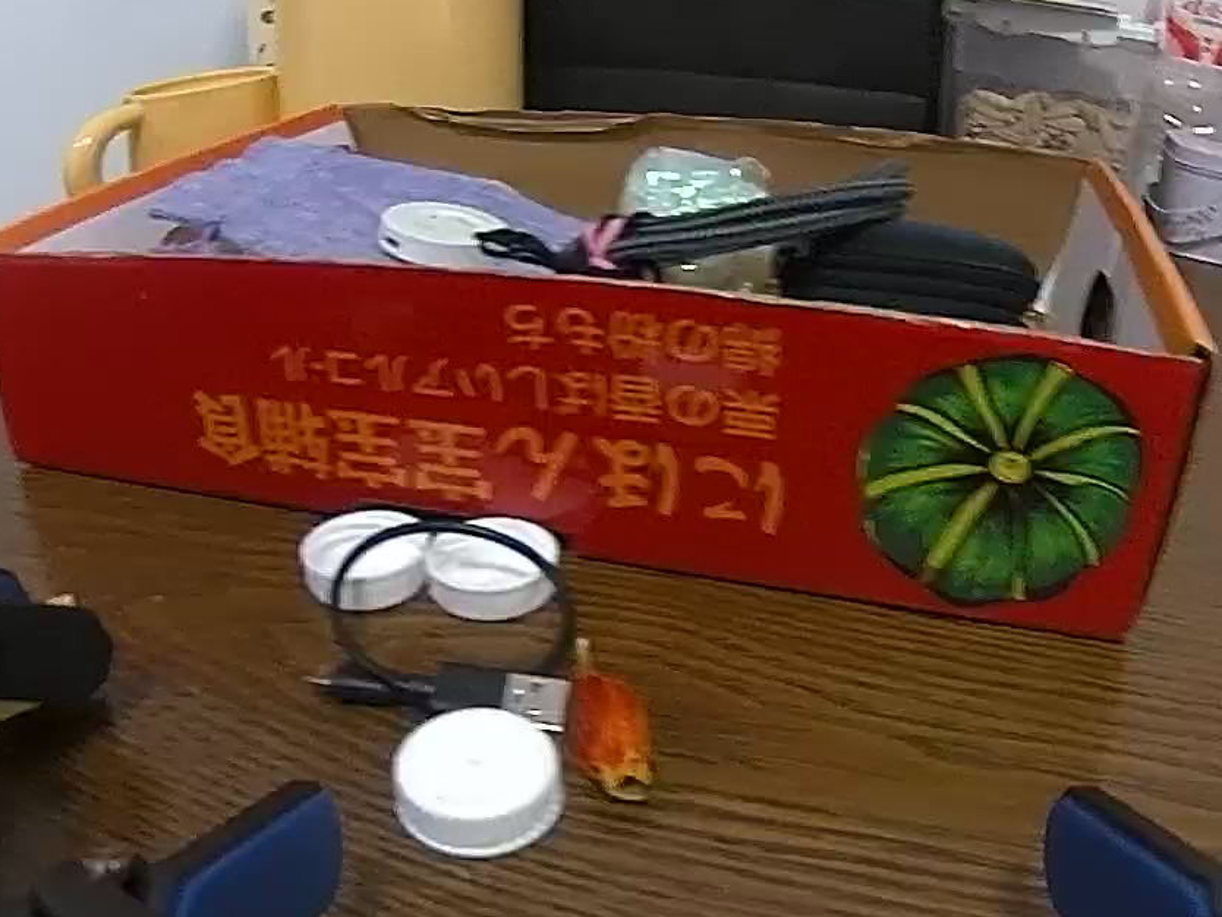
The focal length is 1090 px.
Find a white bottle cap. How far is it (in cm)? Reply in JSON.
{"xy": [478, 777], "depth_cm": 18.4}
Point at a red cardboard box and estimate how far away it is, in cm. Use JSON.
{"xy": [991, 473], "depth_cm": 22.2}
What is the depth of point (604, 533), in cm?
25.4
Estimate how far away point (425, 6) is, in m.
0.501
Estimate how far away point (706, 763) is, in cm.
20.3
